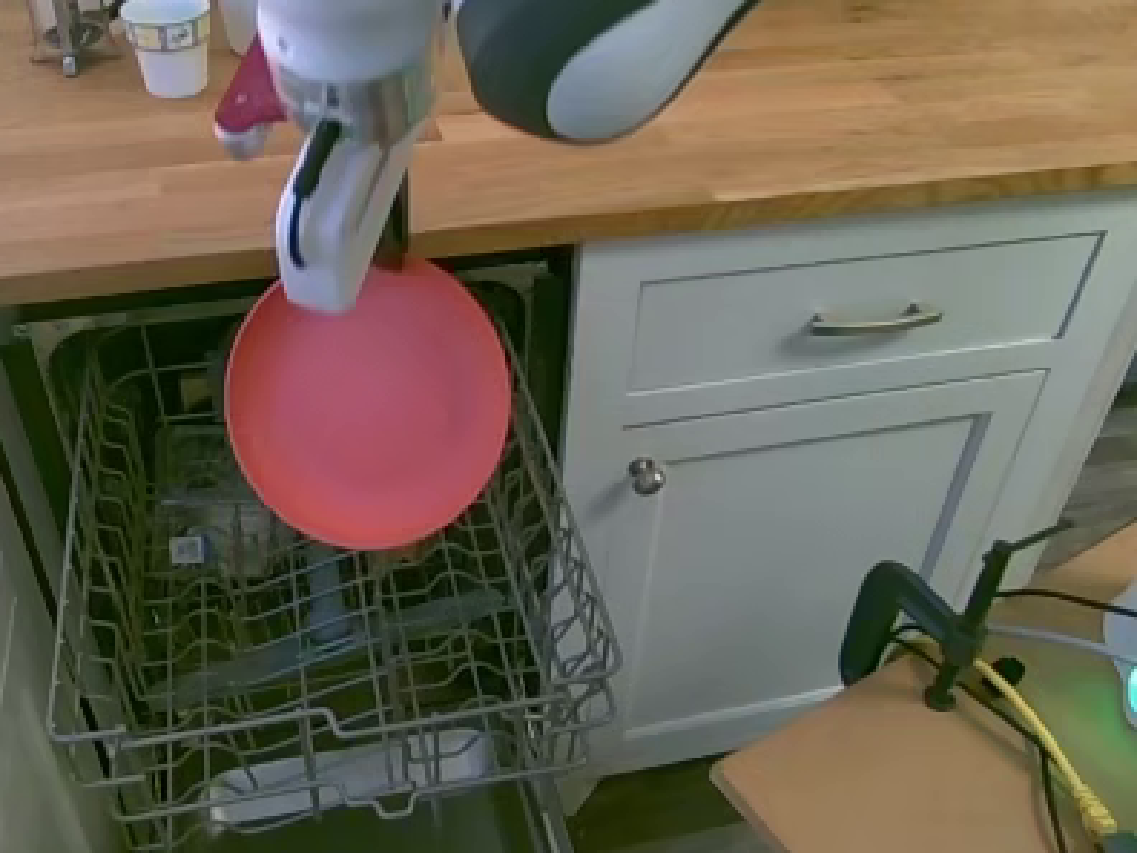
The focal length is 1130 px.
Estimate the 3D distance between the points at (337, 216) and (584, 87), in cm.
16.3
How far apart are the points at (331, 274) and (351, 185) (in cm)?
4.6
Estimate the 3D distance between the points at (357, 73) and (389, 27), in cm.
2.7
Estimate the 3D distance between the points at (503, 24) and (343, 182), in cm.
15.3
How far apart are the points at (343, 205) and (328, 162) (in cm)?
2.4
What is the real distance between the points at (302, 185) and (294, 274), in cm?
5.5
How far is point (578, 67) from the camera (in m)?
0.432
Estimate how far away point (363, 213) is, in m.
0.596
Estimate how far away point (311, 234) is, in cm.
55.7
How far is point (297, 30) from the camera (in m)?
0.495
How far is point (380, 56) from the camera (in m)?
0.516
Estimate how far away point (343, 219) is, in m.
0.562
